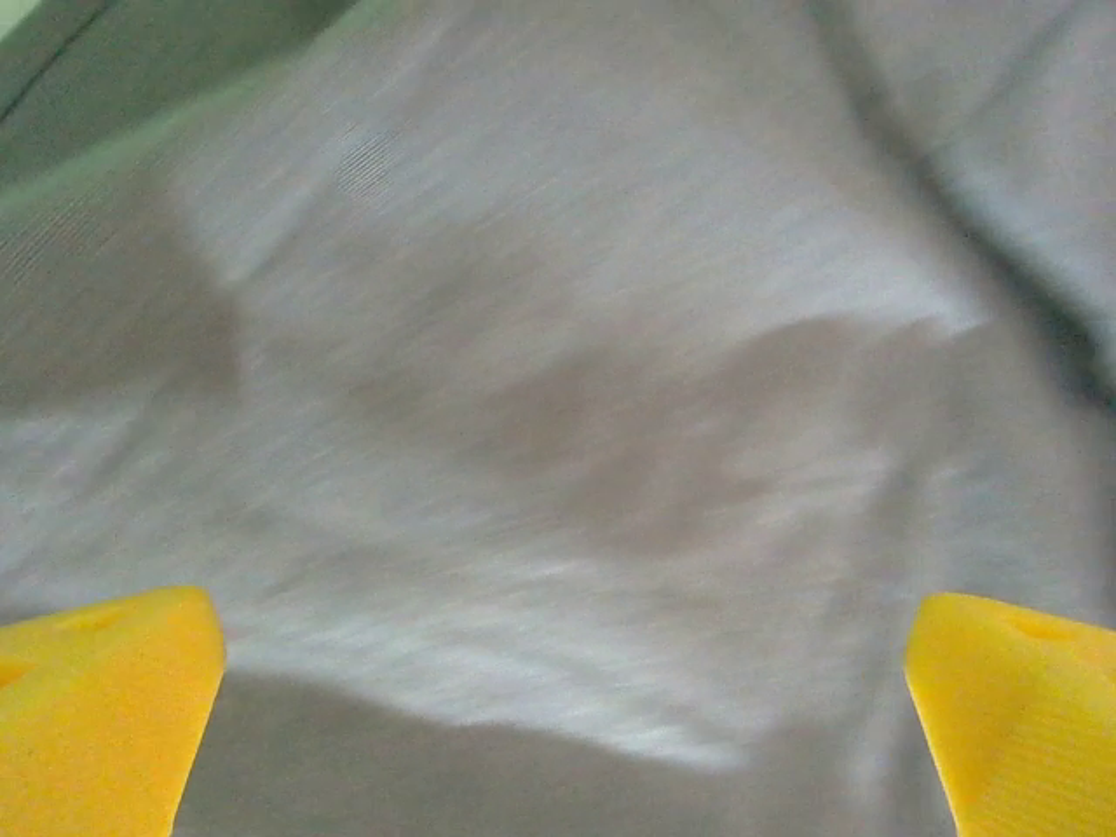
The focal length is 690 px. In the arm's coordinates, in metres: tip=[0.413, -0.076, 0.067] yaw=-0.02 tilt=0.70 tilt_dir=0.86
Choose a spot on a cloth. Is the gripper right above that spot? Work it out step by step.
Cloth: at (567, 400)
Spot straight below the gripper: (433, 552)
Offset right in the image ≈ 0.031 m
Offset up in the image ≈ 0.034 m
Image right, in the arm's axes = (cos(yaw), sin(yaw)) = (cos(-0.02), sin(-0.02)) = (1.000, -0.020)
Image up, in the arm's axes = (-sin(yaw), cos(yaw)) = (0.020, 1.000)
Move = offset right × image right + offset up × image up = 0.031 × (1.000, -0.020) + 0.034 × (0.020, 1.000) = (0.032, 0.033) m
Goal = tip + move = (0.413, -0.076) + (0.032, 0.033) = (0.445, -0.043) m
Length of the move = √(0.032² + 0.033²) = 0.046 m
Lined up (within 0.02 m)? 0.046 ≥ 0.02, so no
